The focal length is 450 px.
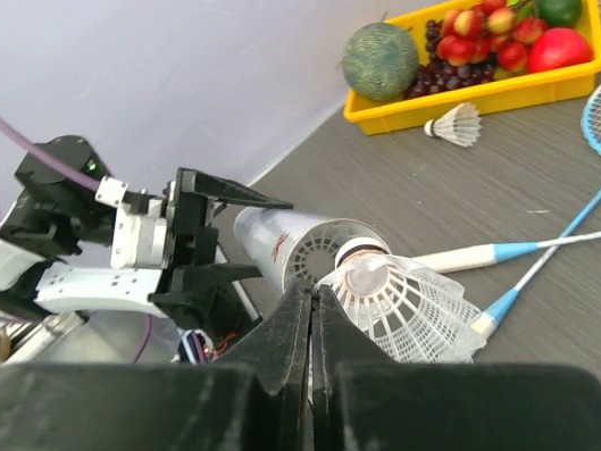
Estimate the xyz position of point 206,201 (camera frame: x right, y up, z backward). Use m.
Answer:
(-0.094, 0.024, -0.449)

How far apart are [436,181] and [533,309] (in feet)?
0.774

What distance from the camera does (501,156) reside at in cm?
61.4

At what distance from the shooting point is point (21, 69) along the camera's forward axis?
664 millimetres

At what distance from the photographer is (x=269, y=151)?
0.928m

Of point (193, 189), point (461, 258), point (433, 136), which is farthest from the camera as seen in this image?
point (433, 136)

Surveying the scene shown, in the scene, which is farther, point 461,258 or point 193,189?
point 461,258

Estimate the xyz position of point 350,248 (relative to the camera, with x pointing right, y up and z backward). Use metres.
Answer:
(0.029, -0.013, -0.252)

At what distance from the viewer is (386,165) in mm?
712

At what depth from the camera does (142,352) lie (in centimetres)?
75.1

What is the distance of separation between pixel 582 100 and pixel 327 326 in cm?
65.9

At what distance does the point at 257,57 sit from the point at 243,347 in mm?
790

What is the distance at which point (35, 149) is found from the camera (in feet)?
1.254

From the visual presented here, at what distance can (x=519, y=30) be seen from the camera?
0.625 metres

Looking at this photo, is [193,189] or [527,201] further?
[527,201]

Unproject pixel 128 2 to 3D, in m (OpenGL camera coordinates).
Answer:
(-0.255, 0.331, -0.675)

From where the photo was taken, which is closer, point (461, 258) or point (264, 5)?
point (461, 258)

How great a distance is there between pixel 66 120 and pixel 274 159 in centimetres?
38.6

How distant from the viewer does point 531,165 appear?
22.95 inches

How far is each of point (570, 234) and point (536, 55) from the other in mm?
263

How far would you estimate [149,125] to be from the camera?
0.789m

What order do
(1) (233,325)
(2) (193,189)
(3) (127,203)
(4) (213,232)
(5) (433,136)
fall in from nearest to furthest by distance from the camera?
1. (3) (127,203)
2. (2) (193,189)
3. (4) (213,232)
4. (1) (233,325)
5. (5) (433,136)

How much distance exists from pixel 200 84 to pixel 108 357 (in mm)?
503
